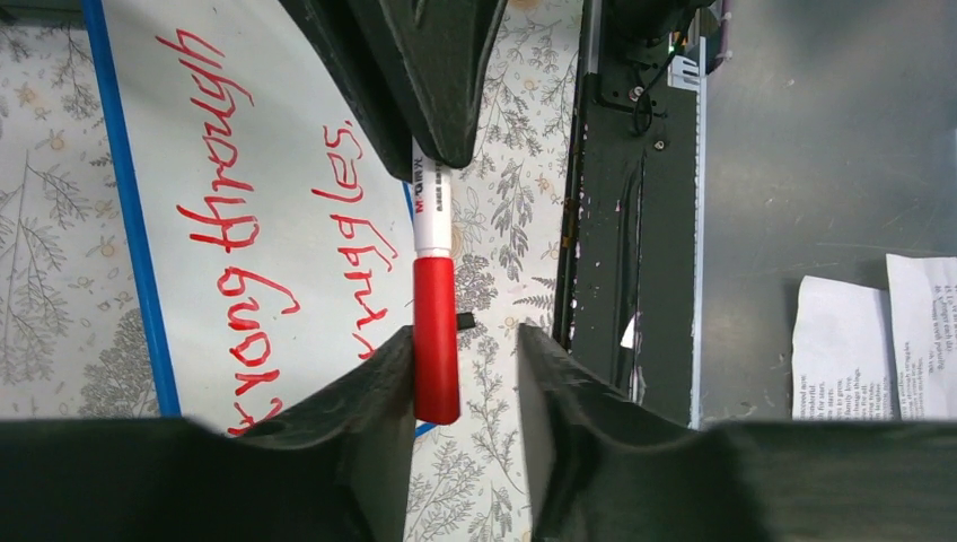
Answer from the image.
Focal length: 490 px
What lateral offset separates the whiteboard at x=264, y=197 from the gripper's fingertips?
Left 11.2 centimetres

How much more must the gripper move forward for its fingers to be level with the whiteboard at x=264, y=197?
Approx. 11.4 centimetres

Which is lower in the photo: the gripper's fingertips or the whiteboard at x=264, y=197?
The gripper's fingertips

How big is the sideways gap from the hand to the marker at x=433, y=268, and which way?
Left 1.0 centimetres

